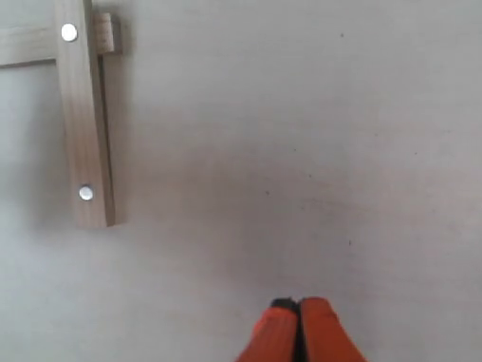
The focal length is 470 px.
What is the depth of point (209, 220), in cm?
23.2
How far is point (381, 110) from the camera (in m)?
0.212
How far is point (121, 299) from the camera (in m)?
0.243
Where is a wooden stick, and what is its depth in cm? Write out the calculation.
Pixel: (77, 54)
Edges: (64, 115), (103, 110)
Span in the image = sqrt((103 - 64)^2 + (115 - 110)^2) = 39 px
Real span ≈ 1.9 cm
Distance = focal length * real span / span in the image = 470 * 1.9 / 39 = 22.9 cm
